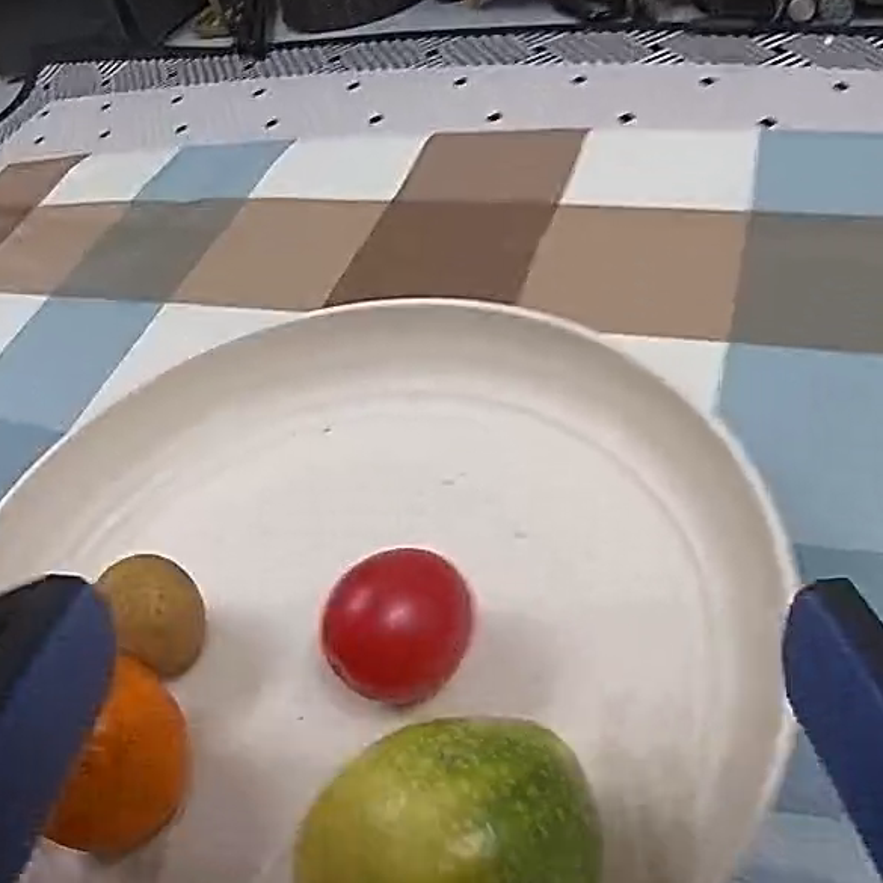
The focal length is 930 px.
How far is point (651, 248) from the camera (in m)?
0.289
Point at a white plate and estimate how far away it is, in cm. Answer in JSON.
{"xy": [408, 363], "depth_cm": 25.0}
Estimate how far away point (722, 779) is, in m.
0.150
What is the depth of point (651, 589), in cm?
19.2
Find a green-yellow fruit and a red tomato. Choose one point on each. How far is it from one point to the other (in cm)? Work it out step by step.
Green-yellow fruit: at (449, 861), depth ~ 11.6 cm
Red tomato: at (396, 622), depth ~ 17.6 cm
Offset across the image ~ 2.1 cm
Depth offset = 17.6 - 11.6 = 6.0 cm
Total distance = sqrt(offset across the image**2 + depth offset**2) = sqrt(2.1**2 + 6.0**2) = 6.4 cm
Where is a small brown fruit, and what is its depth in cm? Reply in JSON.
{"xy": [154, 612], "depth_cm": 19.1}
